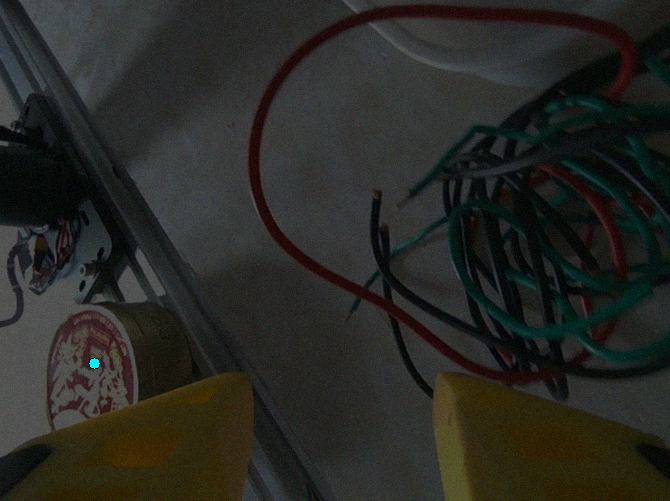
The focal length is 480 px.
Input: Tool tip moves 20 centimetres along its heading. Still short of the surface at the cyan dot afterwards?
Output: no
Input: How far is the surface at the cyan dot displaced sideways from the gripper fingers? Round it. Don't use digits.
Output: fifteen centimetres left
